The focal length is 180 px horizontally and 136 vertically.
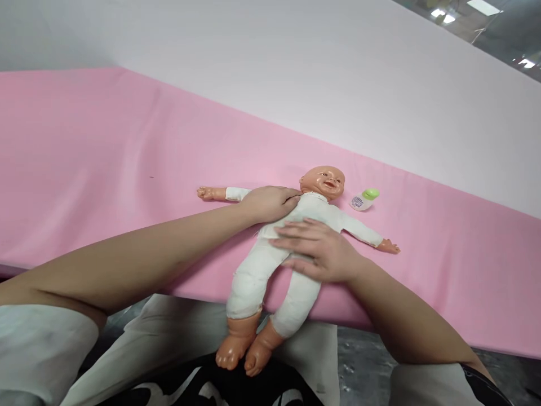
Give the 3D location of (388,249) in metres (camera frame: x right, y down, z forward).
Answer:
(0.290, 0.153, 0.377)

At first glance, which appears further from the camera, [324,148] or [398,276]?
[324,148]

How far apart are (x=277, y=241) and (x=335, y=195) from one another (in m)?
0.205

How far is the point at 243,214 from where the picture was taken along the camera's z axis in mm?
331

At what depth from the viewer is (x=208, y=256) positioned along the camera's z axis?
1.153 feet

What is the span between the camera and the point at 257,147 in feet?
2.011

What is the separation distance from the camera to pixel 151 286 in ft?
0.898

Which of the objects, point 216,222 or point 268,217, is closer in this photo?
point 216,222

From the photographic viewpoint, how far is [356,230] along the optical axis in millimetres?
391

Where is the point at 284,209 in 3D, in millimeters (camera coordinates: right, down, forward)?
(31, 17, 358)

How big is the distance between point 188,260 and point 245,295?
10.5 centimetres

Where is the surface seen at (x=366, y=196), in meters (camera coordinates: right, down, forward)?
(0.254, -0.024, 0.424)

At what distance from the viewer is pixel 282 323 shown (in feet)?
0.827

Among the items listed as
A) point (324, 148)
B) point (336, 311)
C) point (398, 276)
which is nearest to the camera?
point (336, 311)

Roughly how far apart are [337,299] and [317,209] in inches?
9.00

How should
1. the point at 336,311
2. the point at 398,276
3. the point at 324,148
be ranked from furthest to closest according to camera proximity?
1. the point at 324,148
2. the point at 398,276
3. the point at 336,311

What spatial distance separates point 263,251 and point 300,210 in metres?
0.133

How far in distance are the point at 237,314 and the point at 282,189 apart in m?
0.268

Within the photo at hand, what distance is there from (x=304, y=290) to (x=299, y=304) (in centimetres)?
2.3

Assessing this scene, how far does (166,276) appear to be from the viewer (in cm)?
28.0

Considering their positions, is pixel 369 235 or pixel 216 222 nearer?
pixel 216 222

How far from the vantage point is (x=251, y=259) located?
0.297 m

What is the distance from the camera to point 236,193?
0.422m
